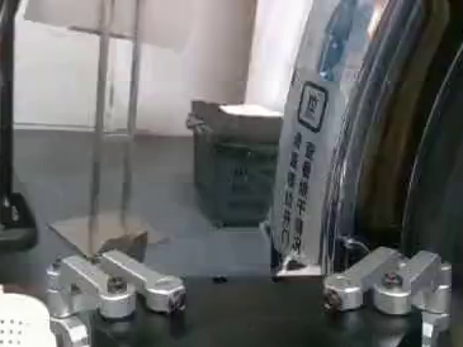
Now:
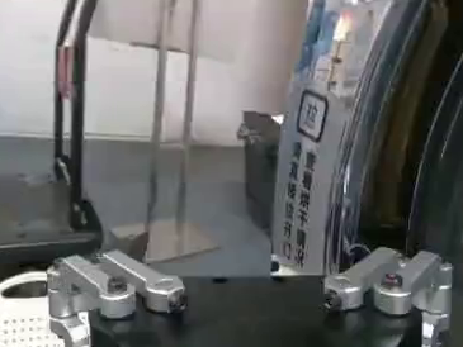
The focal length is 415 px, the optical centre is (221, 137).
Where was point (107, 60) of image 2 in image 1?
[45, 46]
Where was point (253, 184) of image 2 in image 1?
[200, 175]
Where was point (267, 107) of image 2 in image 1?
[213, 96]
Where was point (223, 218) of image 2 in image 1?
[171, 210]
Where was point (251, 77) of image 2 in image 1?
[202, 67]
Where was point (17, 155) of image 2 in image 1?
out of view
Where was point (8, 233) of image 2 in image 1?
out of view
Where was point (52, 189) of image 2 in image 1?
out of view
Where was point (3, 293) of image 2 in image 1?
out of view
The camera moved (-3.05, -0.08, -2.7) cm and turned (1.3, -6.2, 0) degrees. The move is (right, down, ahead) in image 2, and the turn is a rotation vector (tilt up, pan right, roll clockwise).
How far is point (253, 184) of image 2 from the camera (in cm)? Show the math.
Match in image 1: (200, 175)
Lens distortion: small
With the camera's turn undone = (200, 175) rotated by (-1.3, 6.2, 0) degrees = (245, 185)
Parallax in x = 245 - 253 = -8 px, too small to triangulate
Estimated depth ≈ 167.2 cm
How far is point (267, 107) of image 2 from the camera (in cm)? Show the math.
Match in image 1: (213, 96)
Lens distortion: small
With the camera's turn undone = (213, 96) rotated by (-1.3, 6.2, 0) degrees = (258, 105)
Parallax in x = 258 - 267 = -9 px, too small to triangulate
Estimated depth ≈ 313.0 cm
